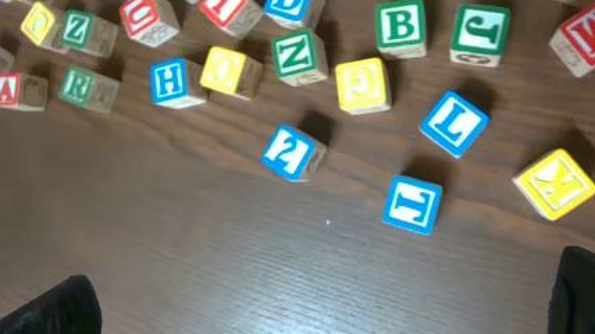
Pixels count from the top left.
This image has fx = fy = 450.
Work out the camera-relative left/right, up/down and forward/back move that takes the yellow cube @ (363, 81) to the spot where the blue-lettered cube @ (456, 121) is. 0.054 m right, 0.027 m down, 0.020 m back
Hey, quick question: would the yellow cube @ (363, 81) be too wide for the gripper if the fingers open to 0.06 m? No
Is the width of the blue-lettered cube @ (456, 121) smaller than 0.02 m? No
